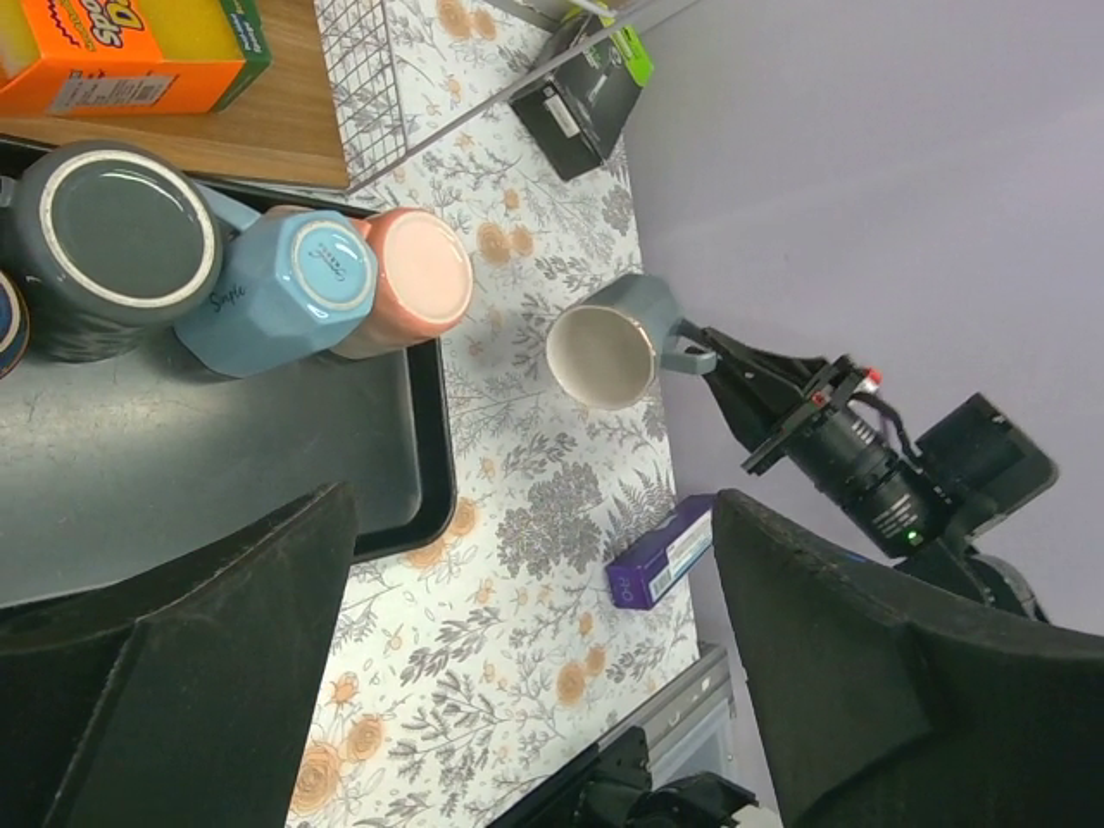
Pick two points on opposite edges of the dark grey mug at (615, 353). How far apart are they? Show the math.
Physical size: about 10.2 cm
Edge pixels: (562, 386), (681, 314)
Size in the image = sqrt((681 - 562)^2 + (386 - 314)^2) = 139 px
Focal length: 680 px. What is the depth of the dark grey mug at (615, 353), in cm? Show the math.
Depth = focal length * physical size / size in the image = 680 * 10.2 / 139 = 49.9 cm
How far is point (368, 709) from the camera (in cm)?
46.2
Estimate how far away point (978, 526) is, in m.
0.44
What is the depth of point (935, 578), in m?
0.43
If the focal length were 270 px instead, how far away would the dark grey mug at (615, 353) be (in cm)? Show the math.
Depth = focal length * physical size / size in the image = 270 * 10.2 / 139 = 19.8 cm
